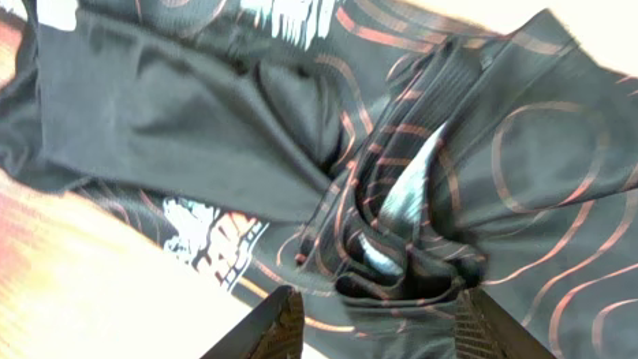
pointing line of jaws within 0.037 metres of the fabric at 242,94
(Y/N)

N.

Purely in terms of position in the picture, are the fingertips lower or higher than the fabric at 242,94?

Lower.

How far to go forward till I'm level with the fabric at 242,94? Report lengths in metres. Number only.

0.115

